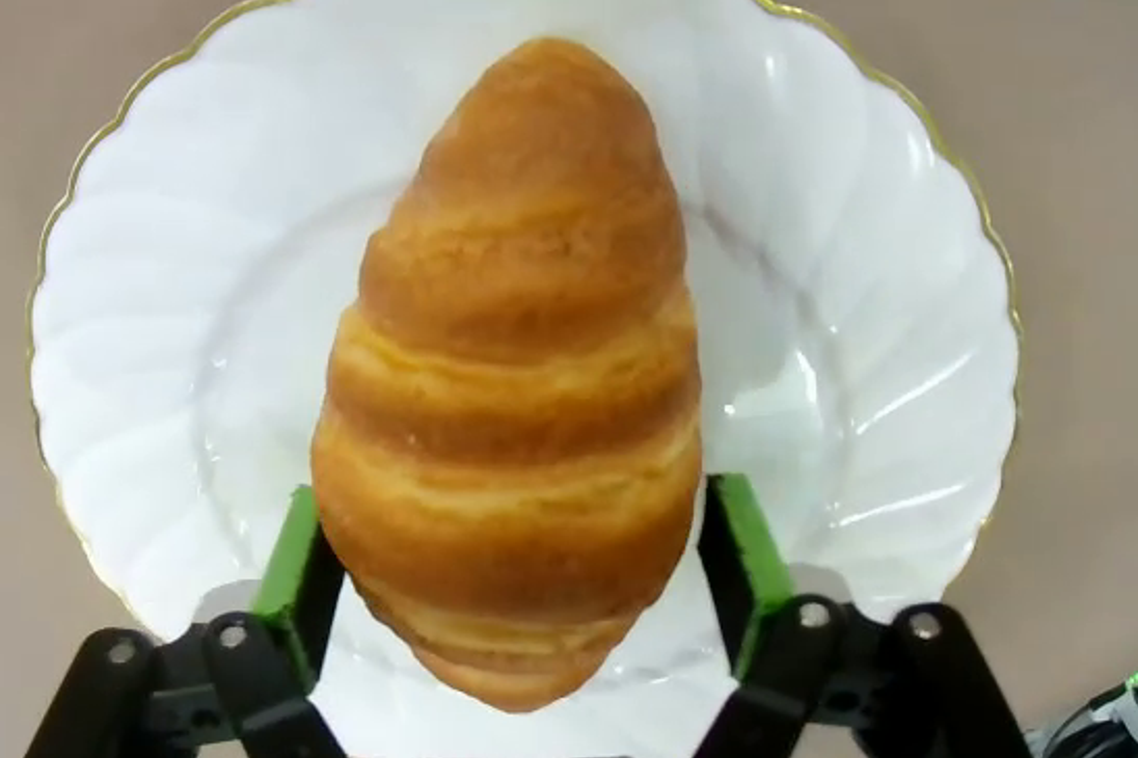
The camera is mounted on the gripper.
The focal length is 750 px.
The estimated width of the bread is fifty-eight millimetres.
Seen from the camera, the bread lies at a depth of one hundred three millimetres.
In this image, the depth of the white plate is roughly one hundred twenty-three millimetres.
